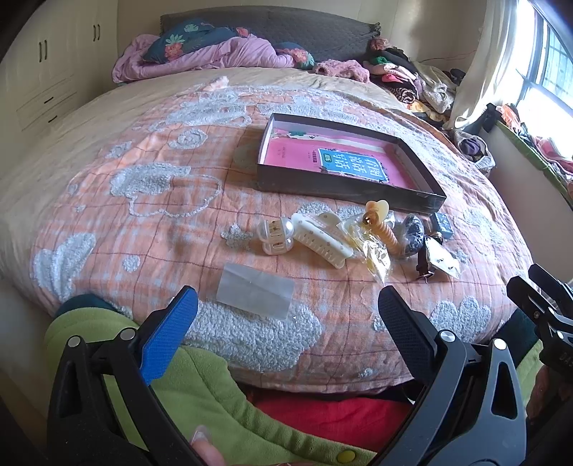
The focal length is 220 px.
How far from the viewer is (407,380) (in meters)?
0.214

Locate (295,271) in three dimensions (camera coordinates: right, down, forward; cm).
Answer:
(1.0, 4.4, 22.7)

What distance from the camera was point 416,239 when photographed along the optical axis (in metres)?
0.250

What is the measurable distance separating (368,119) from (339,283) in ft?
1.956

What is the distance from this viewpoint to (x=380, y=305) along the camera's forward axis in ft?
0.348

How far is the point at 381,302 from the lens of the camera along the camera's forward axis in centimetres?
10.5

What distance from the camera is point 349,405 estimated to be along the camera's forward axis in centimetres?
24.1

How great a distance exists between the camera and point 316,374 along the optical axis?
0.198 metres

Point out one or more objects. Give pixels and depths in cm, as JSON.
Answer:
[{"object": "pearl-like clip", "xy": [275, 238], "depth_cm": 22.1}, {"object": "flat translucent sachet", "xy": [254, 294], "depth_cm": 19.6}, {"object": "small blue box", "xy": [441, 223], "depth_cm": 28.3}]

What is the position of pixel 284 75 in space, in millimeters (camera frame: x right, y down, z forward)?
(-11, -851, 1015)

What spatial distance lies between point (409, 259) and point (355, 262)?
83 mm

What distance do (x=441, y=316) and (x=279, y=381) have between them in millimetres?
209

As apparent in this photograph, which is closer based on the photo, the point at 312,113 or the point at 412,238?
the point at 412,238

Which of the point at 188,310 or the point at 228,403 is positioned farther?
the point at 228,403

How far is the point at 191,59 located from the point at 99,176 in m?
1.334

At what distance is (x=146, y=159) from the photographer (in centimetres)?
32.8

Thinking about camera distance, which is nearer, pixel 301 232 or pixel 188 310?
pixel 188 310

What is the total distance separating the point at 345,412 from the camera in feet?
0.764
